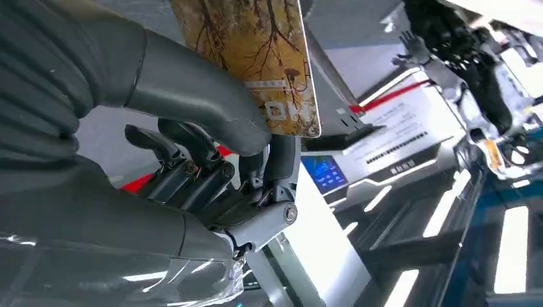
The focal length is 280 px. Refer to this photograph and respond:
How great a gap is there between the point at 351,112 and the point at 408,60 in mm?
650

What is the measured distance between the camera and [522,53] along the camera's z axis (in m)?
3.653

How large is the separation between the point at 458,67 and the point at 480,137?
46.6 cm

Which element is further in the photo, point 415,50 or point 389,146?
point 389,146

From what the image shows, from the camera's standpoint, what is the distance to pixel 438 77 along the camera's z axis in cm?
161.3

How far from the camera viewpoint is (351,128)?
4.389 feet

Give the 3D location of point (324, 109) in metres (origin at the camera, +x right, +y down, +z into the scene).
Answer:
(0.263, -0.230, 1.370)

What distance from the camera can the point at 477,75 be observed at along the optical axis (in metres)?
1.622

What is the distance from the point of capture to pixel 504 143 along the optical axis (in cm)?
167.3

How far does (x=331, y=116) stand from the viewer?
136.1 centimetres

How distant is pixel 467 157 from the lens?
4605 millimetres

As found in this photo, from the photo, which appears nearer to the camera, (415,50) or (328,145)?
(328,145)

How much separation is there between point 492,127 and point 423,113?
22.920 feet

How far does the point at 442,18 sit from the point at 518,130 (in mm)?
837

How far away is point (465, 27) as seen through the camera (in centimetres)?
180.6

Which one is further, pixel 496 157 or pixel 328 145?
pixel 496 157

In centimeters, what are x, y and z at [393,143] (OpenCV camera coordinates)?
(361.7, -35.7, 821.0)
